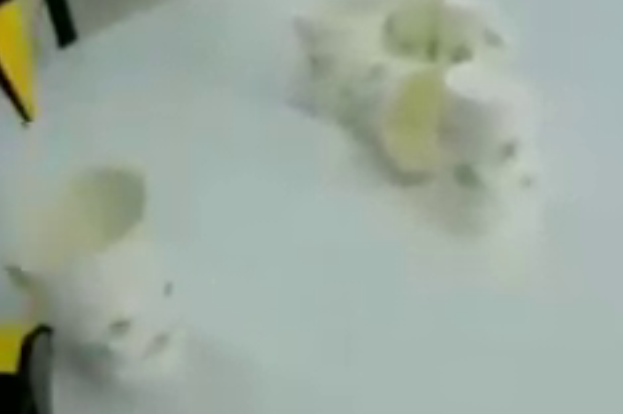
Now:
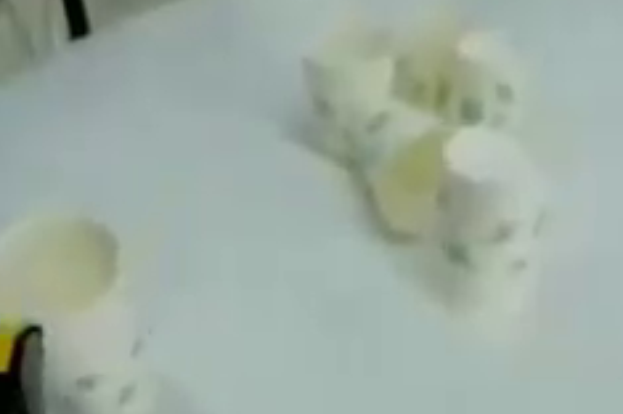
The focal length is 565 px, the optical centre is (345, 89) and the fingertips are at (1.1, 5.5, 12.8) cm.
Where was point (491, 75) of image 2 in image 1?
[479, 22]
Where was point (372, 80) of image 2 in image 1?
[365, 35]
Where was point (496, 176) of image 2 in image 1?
[498, 97]
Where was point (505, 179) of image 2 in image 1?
[506, 99]
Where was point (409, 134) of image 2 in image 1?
[409, 72]
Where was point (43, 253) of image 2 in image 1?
[68, 202]
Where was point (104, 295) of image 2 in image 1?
[133, 234]
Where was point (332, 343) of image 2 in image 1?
[353, 278]
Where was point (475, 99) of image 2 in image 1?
[466, 44]
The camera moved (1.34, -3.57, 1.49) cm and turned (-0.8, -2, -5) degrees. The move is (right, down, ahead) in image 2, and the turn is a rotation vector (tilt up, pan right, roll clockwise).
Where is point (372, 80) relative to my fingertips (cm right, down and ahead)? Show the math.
In image 1: (365, 35)
Lens distortion: small
With the camera's turn undone = (365, 35) rotated by (0.8, 2, 5) degrees = (390, 30)
Disparity in y = 30 - 80 = -50 px
Pixels from centre = 30 - 89 = -59 px
Depth = (focal length · move down - pixels from centre · move ahead) / disparity = (565 · (-3.57) - (-59) · 1.49) / (-50) = (-2017.05 - (-87.91)) / (-50) = -1929.14 / (-50) = 38.6 cm
Right of the camera = (x - centre x) · depth / focal length = (372 - 345) · 38.6 / 565 = 1.8 cm
Down from the camera = (y - centre y) · depth / focal length = (80 - 89) · 38.6 / 565 = -0.6 cm
Offset = (right, down, depth) - fingertips = (1.8, -0.6, 38.6) - (1.1, 5.5, 12.8) = (0.7, -6.1, 25.8) cm
Between the fingers? no
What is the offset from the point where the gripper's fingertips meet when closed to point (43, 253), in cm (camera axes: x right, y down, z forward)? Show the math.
In image 1: (68, 202)
Lens distortion: too large to triangulate
Depth ≈ 21.3 cm
Right of the camera ≈ -13.2 cm
Down from the camera ≈ 7.1 cm
Offset = (right, down, depth) - fingertips = (-13.2, 7.1, 21.3) - (1.1, 5.5, 12.8) = (-14.3, 1.6, 8.5) cm
Between the fingers? no
